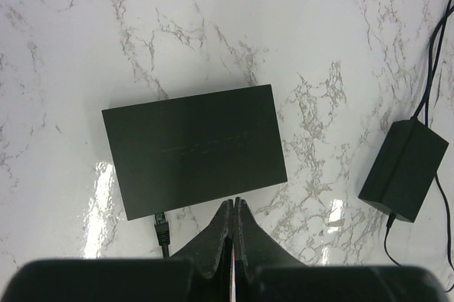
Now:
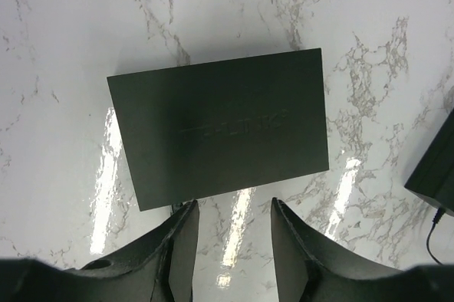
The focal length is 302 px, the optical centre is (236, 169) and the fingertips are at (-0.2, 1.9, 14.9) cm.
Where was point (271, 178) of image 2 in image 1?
[238, 190]
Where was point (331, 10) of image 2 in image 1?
[278, 57]
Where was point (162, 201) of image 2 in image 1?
[147, 211]
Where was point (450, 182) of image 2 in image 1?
[392, 188]
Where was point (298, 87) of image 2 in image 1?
[255, 114]
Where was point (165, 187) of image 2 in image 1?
[149, 199]
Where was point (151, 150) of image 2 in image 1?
[137, 168]
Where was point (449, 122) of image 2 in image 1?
[387, 140]
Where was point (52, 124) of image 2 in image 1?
[55, 151]
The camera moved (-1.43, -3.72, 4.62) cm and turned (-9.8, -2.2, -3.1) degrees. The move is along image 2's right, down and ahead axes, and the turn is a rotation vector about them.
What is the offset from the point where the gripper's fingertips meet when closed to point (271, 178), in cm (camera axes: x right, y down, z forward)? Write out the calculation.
Match in image 1: (238, 190)
Lens distortion: small
Without the rotation = (238, 190) rotated by (9.8, 2.2, 3.1) degrees = (250, 139)
Parallax in y = 139 - 178 = -39 px
Pixels from centre = 139 - 169 = -30 px
Depth = (focal length * move down - pixels from centre * move ahead) / parallax = (302 * (-3.72) - (-30) * 4.62) / (-39) = (-1123.44 - (-138.6)) / (-39) = -984.84 / (-39) = 25.3 cm
Right of the camera = (x - centre x) * depth / focal length = (271 - 236) * 25.3 / 302 = 2.9 cm
Down from the camera = (y - centre y) * depth / focal length = (178 - 169) * 25.3 / 302 = 0.8 cm
Offset = (right, down, depth) - fingertips = (2.9, 0.8, 25.3) - (-0.2, 1.9, 14.9) = (3.1, -1.1, 10.4) cm
If I closed now, would that point be between the fingertips? no
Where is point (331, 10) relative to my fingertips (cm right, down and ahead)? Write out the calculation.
Match in image 1: (278, 57)
Lens distortion: small
Without the rotation = (278, 57) rotated by (9.8, 2.2, 3.1) degrees = (302, -4)
Parallax in x = 302 - 331 = -29 px
Pixels from centre = 302 - 236 = 66 px
Depth = (focal length * move right - pixels from centre * move ahead) / parallax = (302 * (-1.43) - 66 * 4.62) / (-29) = (-431.86 - 304.92) / (-29) = -736.78 / (-29) = 25.4 cm
Right of the camera: about 8.1 cm
Down from the camera: about -13.6 cm
Offset = (right, down, depth) - fingertips = (8.1, -13.6, 25.4) - (-0.2, 1.9, 14.9) = (8.3, -15.5, 10.5) cm
If I closed now, would that point be between the fingertips? no
